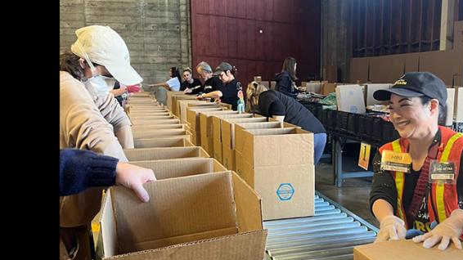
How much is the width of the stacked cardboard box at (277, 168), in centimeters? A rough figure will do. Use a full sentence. The breadth of the stacked cardboard box at (277, 168) is about 30 centimeters.
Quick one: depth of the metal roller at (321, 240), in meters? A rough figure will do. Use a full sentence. Along the camera's viewing axis, the metal roller at (321, 240) is 3.07 meters out.
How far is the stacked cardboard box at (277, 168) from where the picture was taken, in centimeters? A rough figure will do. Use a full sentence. Measured from the camera, the stacked cardboard box at (277, 168) is 327 centimeters away.
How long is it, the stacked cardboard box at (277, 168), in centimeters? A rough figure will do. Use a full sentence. Measured end to end, the stacked cardboard box at (277, 168) is approximately 44 centimeters.
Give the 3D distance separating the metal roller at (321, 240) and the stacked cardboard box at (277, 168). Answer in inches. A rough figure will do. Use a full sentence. The distance from the metal roller at (321, 240) to the stacked cardboard box at (277, 168) is 16 inches.
